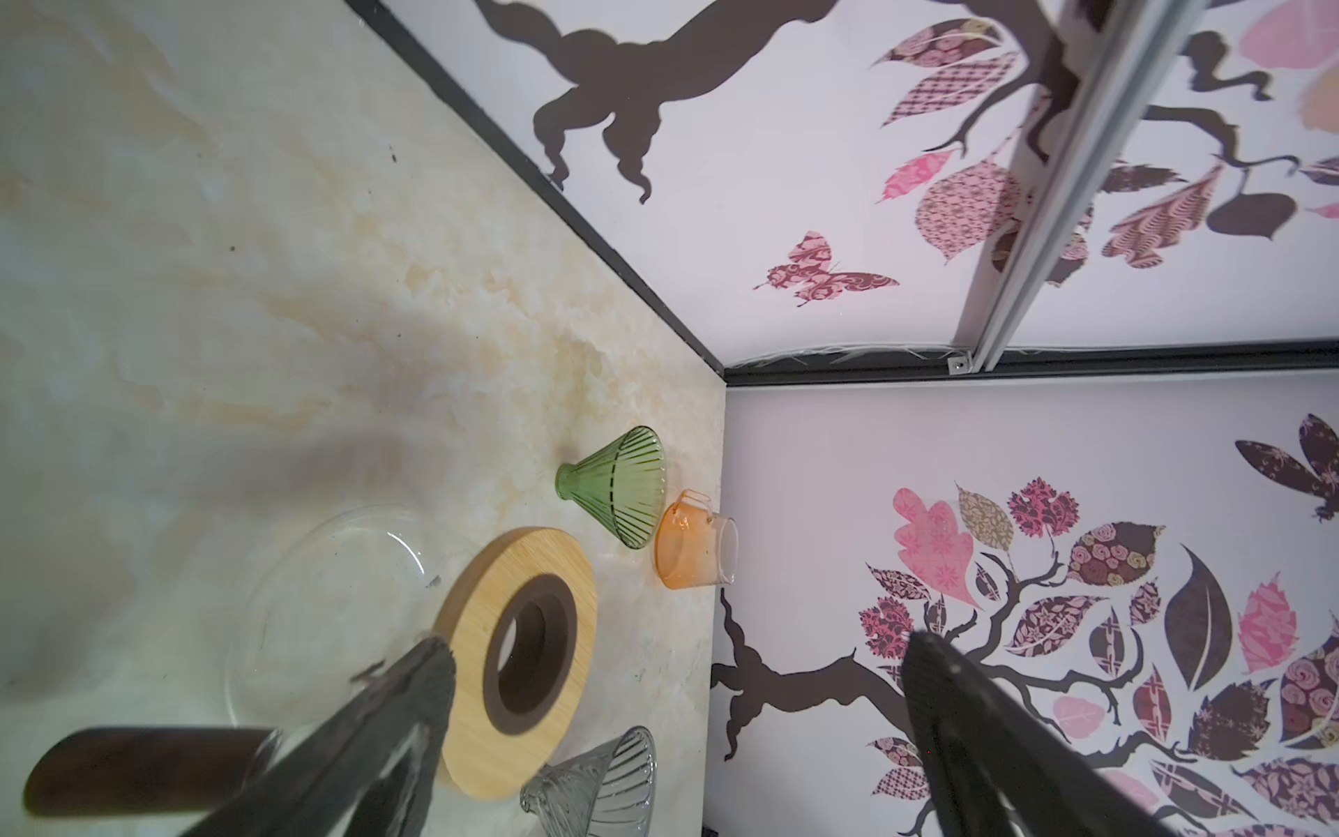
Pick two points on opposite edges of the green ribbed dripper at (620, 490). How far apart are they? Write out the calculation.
Physical size ≈ 9.2 cm
Opposite edges: (599, 450), (647, 542)
Apparent size = √((647 - 599)² + (542 - 450)²) = 104 px
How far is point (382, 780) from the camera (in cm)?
7.7
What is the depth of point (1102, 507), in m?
0.676
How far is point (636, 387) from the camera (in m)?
0.557
